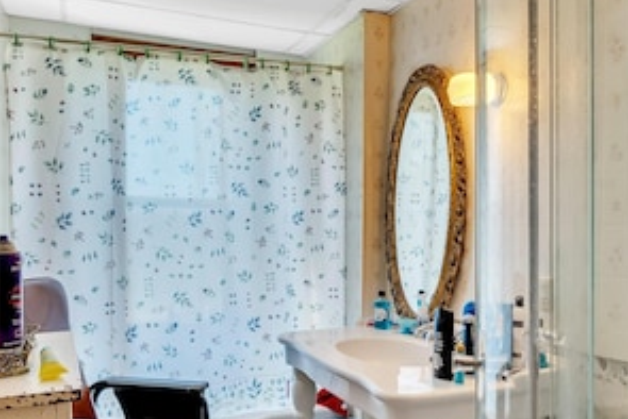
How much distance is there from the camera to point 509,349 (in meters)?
1.06

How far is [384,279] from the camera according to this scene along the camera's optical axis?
2619 millimetres

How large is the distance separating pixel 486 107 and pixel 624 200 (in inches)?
17.5

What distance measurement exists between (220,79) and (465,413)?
191 centimetres

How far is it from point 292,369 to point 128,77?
1.54m

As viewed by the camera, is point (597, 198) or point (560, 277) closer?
point (560, 277)

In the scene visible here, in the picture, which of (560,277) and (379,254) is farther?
(379,254)

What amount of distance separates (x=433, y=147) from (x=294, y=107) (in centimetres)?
85

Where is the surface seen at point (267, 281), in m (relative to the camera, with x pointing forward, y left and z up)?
(2.77, 0.22, -0.37)

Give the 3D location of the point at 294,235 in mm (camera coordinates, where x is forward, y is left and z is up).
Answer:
(2820, 84, -135)

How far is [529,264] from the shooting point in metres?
0.97

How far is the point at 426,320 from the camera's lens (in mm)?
2244

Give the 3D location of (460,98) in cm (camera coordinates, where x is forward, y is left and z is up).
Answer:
(208, -57, 42)

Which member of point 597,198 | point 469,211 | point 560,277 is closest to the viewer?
point 560,277

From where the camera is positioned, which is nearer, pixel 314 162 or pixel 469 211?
pixel 469 211

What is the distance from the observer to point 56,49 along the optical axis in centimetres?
253

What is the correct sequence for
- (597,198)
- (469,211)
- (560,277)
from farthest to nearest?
(469,211) → (597,198) → (560,277)

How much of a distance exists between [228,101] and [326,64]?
1.99 ft

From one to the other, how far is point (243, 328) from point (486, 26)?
2.01 m

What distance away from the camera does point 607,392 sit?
3.69ft

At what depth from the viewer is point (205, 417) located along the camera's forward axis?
218 centimetres

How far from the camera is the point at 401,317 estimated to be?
2404 mm

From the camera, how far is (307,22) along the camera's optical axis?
274 cm
